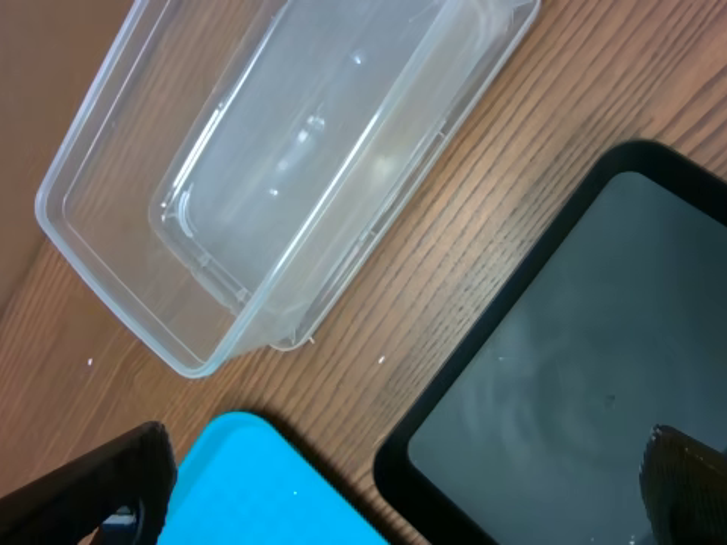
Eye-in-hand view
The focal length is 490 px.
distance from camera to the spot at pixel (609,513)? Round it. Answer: approx. 29 cm
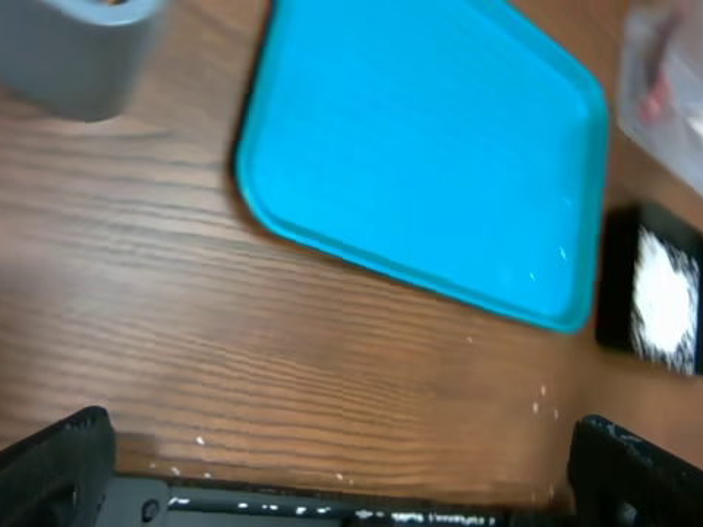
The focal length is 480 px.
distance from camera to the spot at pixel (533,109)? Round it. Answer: approx. 51 cm
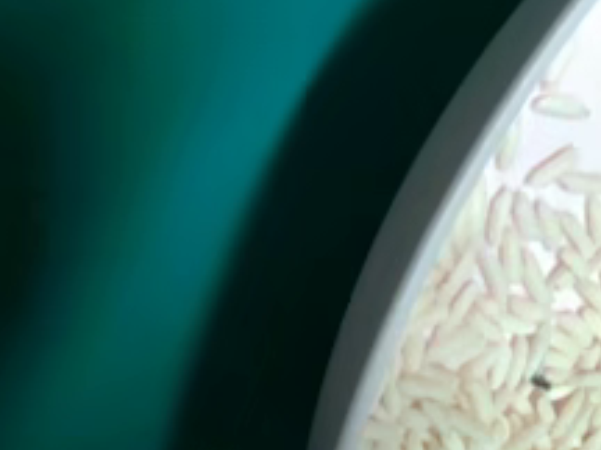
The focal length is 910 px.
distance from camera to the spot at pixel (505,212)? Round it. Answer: approx. 10 cm
